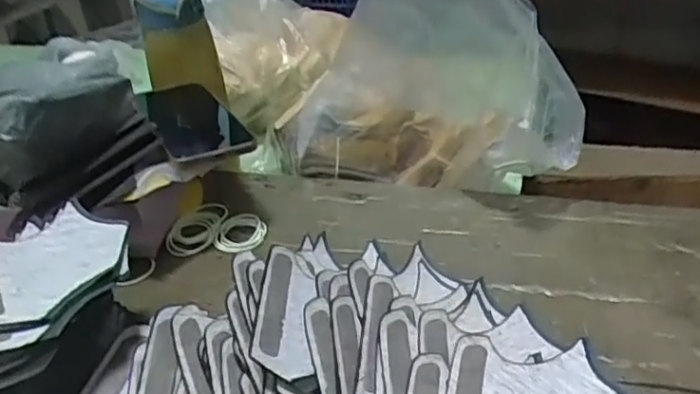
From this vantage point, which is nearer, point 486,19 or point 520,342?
point 520,342

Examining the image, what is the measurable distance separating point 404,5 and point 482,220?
0.681 ft

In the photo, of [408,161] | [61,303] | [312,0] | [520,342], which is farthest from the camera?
[312,0]

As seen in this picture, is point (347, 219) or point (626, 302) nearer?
point (626, 302)

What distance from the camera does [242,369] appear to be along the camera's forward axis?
0.38m

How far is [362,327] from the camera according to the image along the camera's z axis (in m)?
0.40

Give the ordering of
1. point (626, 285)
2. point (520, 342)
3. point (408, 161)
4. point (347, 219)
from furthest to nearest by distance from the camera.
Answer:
point (408, 161) > point (347, 219) > point (626, 285) > point (520, 342)

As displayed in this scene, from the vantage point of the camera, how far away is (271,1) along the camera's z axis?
997 millimetres

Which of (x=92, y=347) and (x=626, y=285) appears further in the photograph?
(x=626, y=285)

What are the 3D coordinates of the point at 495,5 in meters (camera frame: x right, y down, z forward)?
(0.132, -0.174, 0.576)

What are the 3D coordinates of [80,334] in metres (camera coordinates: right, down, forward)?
(-0.181, 0.092, 0.418)

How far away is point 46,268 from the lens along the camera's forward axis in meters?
0.41

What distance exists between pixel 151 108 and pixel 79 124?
0.19 meters

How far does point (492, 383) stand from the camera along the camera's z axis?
0.39 meters

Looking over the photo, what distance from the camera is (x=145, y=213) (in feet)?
1.76

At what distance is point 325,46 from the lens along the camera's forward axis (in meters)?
0.96

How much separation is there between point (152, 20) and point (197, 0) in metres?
0.05

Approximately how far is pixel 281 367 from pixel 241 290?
75mm

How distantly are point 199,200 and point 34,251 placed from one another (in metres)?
0.23

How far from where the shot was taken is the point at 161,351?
389mm

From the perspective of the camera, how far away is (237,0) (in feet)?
3.26

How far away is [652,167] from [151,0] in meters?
1.53

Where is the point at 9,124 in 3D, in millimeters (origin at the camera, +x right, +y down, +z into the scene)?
(-250, -53, 460)
